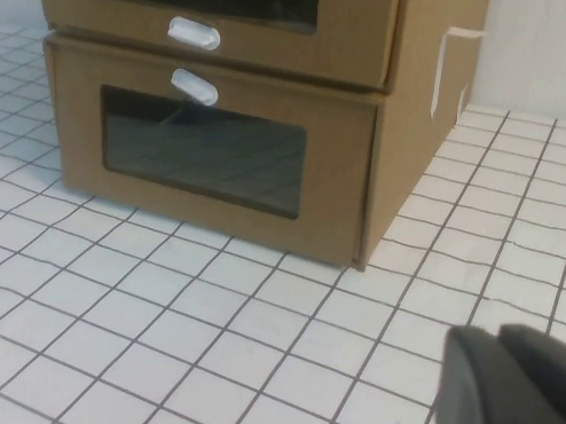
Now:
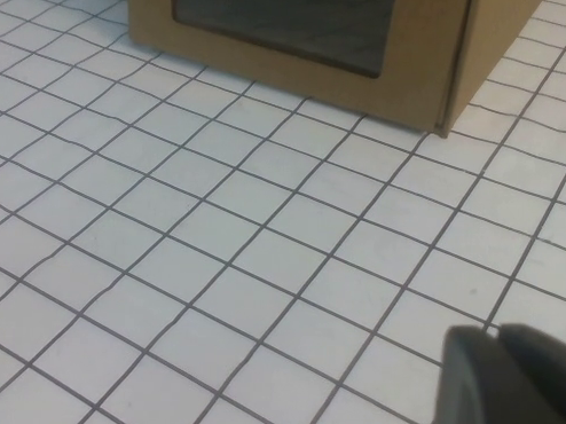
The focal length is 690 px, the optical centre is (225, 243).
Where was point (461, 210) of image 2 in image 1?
[381, 341]
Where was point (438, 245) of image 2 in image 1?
[362, 378]
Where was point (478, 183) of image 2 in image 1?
[395, 315]
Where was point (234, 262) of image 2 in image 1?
[165, 404]
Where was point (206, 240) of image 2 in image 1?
[138, 382]
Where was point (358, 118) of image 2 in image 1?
[281, 255]
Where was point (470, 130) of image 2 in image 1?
[385, 263]
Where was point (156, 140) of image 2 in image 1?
[88, 282]
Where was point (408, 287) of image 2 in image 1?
[336, 421]
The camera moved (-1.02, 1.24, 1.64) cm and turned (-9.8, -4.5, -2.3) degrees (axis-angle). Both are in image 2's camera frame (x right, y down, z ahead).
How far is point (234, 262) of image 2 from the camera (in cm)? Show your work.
Same point in image 1: (165, 404)
Lens distortion: small
Without the rotation = (165, 404) rotated by (9.8, 4.5, 2.3) degrees = (216, 281)
Shift in y = 281 - 262 = 19 px
Pixels from centre = 281 - 243 = 38 px
Depth = (focal length × move down - pixels from centre × move ahead) / shift = (690 × 1.24 - 38 × 1.64) / 19 = (855.6 - 62.32) / 19 = 793.28 / 19 = 41.8 cm
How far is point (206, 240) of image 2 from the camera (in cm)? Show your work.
Same point in image 1: (138, 382)
Lens distortion: small
Without the rotation = (138, 382) rotated by (9.8, 4.5, 2.3) degrees = (191, 259)
Shift in y = 259 - 240 = 19 px
Pixels from centre = 259 - 243 = 16 px
Depth = (focal length × move down - pixels from centre × move ahead) / shift = (690 × 1.24 - 16 × 1.64) / 19 = (855.6 - 26.24) / 19 = 829.36 / 19 = 43.7 cm
